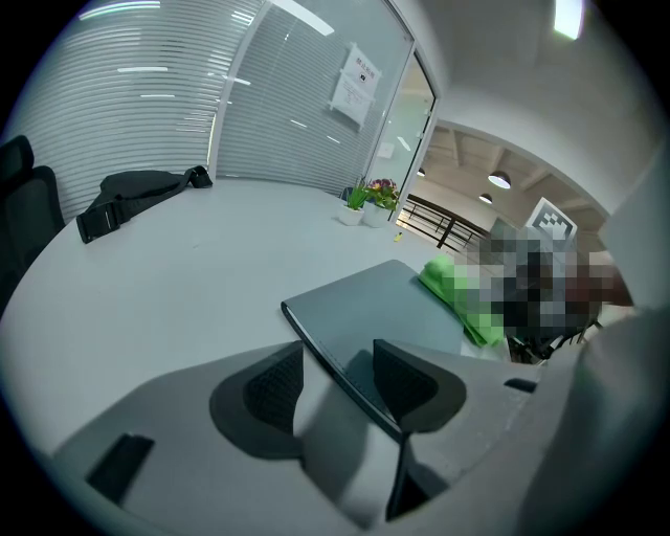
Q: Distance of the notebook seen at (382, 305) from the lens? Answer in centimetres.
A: 15.6 cm
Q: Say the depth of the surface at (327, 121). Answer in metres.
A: 0.720 m
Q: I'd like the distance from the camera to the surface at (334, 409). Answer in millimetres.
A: 77 mm
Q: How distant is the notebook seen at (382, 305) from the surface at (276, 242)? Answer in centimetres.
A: 17.4 cm
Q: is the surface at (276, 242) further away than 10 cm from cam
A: yep
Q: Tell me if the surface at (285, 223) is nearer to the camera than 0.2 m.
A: nope
